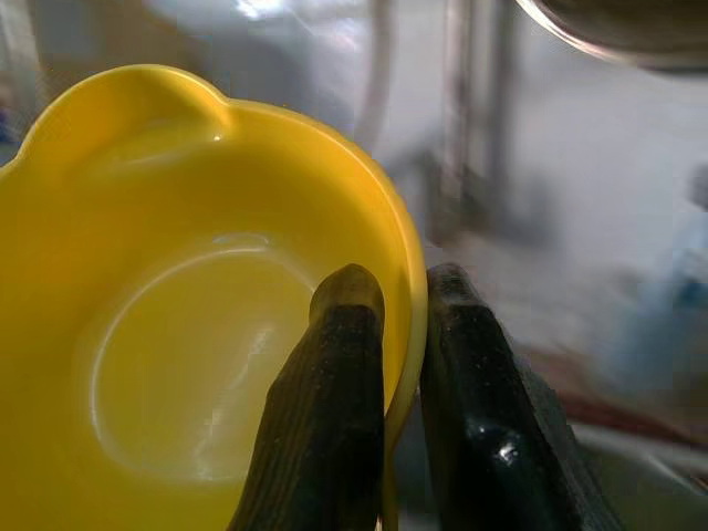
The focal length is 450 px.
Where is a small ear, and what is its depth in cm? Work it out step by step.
Location: (128, 100)
Endpoints: (28, 135), (215, 89)
Apparent size = sqrt((215 - 28)**2 + (135 - 89)**2) = 193 px
Actual size ~ 5.3 cm
Distance from the camera = focal length * actual size / apparent size = 450 * 5.3 / 193 = 12.4 cm
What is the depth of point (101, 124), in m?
0.131
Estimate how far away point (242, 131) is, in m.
0.128
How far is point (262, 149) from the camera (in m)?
0.127
